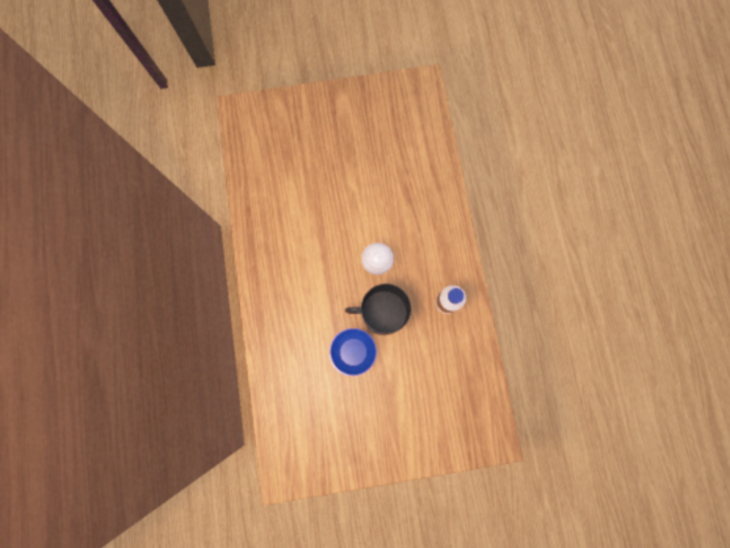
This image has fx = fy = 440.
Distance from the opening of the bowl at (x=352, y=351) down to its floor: 2.5 centimetres
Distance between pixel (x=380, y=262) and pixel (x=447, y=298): 15.2 centimetres
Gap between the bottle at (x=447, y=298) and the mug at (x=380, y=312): 6.2 centimetres
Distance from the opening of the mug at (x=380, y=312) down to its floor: 8.8 centimetres
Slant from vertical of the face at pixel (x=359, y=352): 88 degrees
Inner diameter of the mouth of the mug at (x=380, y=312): 9.6 centimetres
